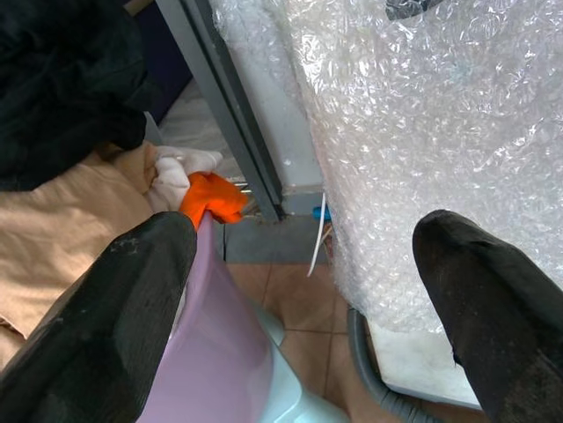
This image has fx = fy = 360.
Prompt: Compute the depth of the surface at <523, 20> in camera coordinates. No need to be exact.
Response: 14 cm

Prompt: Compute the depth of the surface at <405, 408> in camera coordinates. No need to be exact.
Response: 73 cm

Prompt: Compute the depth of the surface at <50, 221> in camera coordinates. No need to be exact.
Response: 26 cm

